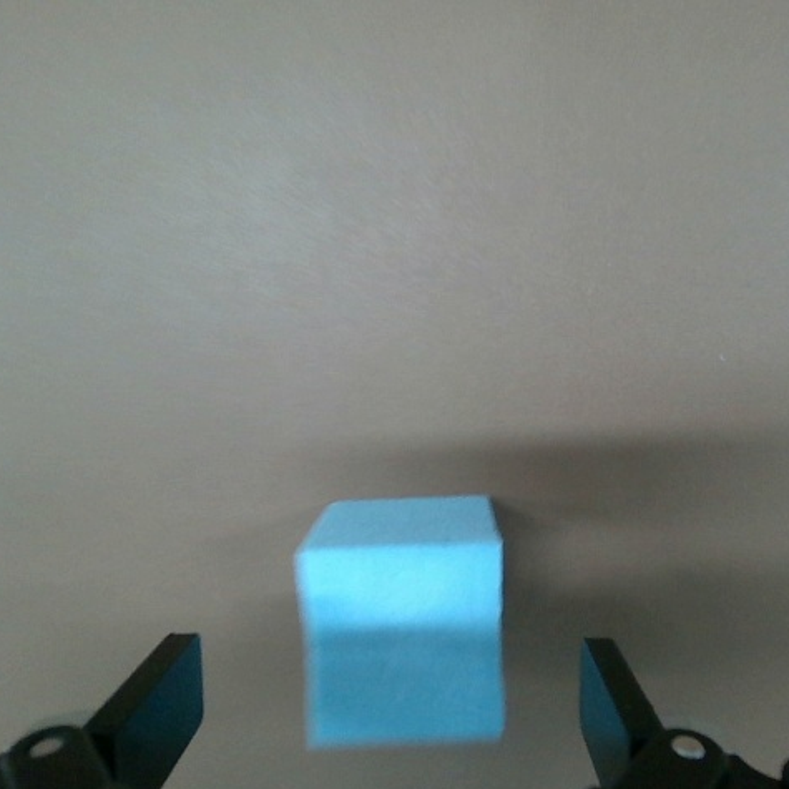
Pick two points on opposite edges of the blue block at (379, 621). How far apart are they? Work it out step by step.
True size ≈ 5.4 cm
Edge pixels: (305, 625), (500, 617)
Size in the image = √((500 - 305)² + (625 - 617)²) = 195 px
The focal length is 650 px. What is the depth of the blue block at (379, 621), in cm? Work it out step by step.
Distance from the camera = focal length × true size / size in the image = 650 × 5.4 / 195 = 18.0 cm
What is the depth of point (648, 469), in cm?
24.5
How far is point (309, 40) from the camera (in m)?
0.225
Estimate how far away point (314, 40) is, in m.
0.225
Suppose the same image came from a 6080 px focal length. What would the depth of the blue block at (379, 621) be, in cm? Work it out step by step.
Distance from the camera = focal length × true size / size in the image = 6080 × 5.4 / 195 = 168.4 cm
